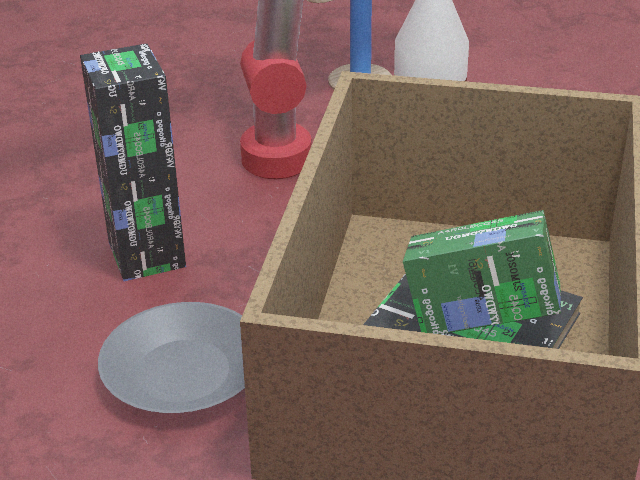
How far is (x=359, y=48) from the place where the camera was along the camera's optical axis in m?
1.453

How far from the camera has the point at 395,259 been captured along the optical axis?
3.878 feet

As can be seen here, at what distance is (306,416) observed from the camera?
0.891 meters

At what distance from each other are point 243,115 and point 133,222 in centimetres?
34.7

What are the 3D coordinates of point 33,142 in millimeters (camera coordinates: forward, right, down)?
(1388, -347, -118)

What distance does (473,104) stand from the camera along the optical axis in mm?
1139

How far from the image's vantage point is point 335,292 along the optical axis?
3.739 feet

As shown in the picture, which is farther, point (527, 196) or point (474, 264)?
point (527, 196)

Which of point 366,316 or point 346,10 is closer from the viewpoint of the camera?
point 366,316

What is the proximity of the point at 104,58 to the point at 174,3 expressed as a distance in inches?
25.66

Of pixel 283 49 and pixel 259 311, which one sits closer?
pixel 259 311

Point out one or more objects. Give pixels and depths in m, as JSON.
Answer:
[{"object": "box", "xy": [135, 159], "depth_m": 1.088}]

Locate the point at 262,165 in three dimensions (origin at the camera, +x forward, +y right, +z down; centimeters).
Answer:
(130.1, -6.5, -8.5)

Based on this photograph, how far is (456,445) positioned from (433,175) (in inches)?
15.47

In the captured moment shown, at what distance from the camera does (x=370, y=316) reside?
1077 millimetres

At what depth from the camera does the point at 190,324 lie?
1.090 meters

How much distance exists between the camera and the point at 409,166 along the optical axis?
119.7 centimetres

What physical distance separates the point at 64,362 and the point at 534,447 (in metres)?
0.451
